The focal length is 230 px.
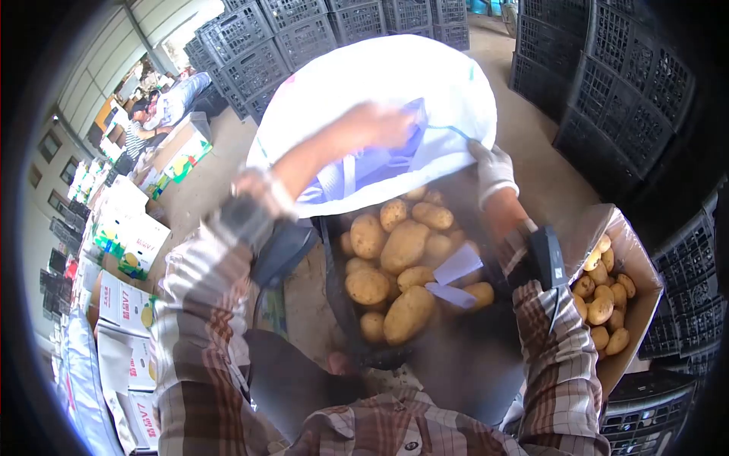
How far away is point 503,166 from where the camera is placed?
286 millimetres

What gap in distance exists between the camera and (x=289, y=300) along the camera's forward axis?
0.839m

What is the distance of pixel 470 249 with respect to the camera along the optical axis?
471 millimetres

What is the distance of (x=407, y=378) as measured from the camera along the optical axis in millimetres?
651

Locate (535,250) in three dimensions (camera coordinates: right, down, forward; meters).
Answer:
(0.179, 0.010, 0.222)

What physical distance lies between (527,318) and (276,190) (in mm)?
321

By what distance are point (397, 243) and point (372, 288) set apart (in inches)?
4.74

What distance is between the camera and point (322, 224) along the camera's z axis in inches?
22.49

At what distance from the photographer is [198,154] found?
1362 mm

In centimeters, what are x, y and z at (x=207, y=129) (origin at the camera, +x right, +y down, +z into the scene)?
(-132.0, -87.1, 129.0)

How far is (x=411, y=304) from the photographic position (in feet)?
1.459

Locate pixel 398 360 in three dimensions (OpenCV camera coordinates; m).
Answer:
(0.044, 0.246, 0.437)

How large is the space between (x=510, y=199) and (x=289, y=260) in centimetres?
27.7

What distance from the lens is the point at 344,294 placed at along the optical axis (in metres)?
0.497

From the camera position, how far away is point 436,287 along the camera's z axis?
460 millimetres

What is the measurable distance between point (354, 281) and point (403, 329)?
0.489 ft

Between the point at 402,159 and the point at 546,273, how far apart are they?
1.220 ft

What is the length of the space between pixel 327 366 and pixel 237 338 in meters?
0.575
